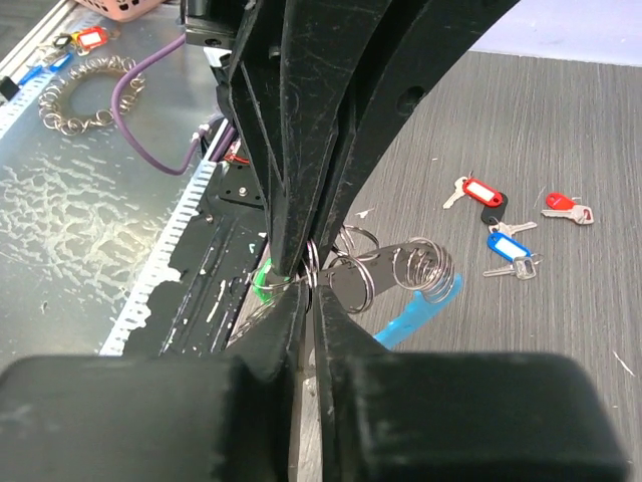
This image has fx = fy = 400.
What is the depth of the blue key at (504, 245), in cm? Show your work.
Physical size ~ 3.9 cm
Edges: (488, 235), (520, 256)
Size in pixels = sqrt((520 - 488)**2 + (256 - 235)**2) = 38 px
Distance = focal length * physical size / size in pixels = 400 * 3.9 / 38 = 41.1 cm
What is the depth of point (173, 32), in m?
0.68
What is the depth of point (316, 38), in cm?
9.0
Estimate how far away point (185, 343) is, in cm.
41.4
